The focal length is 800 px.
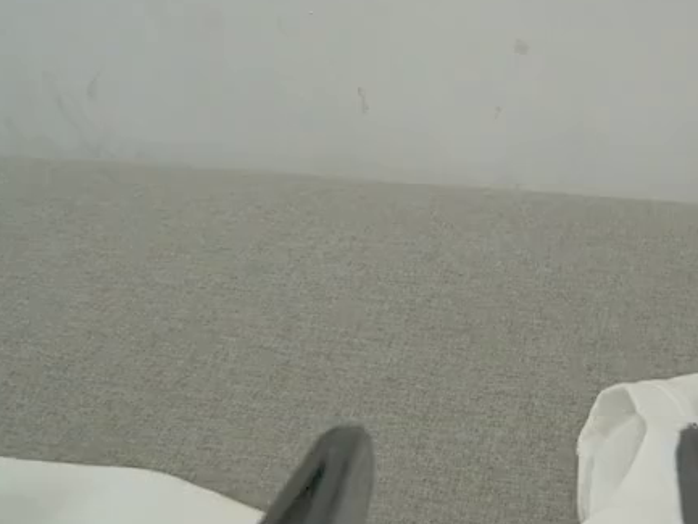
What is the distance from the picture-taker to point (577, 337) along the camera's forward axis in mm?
346

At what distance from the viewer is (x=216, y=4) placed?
0.643m

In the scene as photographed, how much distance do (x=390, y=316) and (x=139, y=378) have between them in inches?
4.30

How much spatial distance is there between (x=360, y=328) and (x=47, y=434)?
13.1 cm

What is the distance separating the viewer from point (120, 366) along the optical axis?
363 millimetres

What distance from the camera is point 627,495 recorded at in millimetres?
216

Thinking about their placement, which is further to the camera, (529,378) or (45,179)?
(45,179)

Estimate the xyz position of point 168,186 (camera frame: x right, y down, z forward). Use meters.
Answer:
(-0.106, -0.044, 0.522)

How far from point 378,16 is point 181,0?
150mm

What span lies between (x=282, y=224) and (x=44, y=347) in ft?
0.455

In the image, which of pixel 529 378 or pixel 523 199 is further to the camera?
pixel 523 199

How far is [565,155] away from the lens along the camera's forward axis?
24.23 inches

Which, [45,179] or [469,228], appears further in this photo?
[45,179]

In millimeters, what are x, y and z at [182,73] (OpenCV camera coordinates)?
(-126, -146, 688)

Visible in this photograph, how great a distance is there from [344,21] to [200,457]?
39.6 centimetres

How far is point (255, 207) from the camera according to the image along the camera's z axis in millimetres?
491

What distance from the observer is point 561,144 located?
2.009ft

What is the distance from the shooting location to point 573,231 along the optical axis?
1.416 ft

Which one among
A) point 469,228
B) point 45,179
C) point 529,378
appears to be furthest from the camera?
point 45,179

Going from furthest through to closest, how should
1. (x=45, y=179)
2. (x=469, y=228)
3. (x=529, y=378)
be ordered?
(x=45, y=179) > (x=469, y=228) > (x=529, y=378)

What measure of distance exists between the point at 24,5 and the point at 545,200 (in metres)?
0.455

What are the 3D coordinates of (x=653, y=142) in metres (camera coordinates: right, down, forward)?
(0.229, -0.092, 0.585)

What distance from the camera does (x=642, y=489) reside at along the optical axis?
0.215m
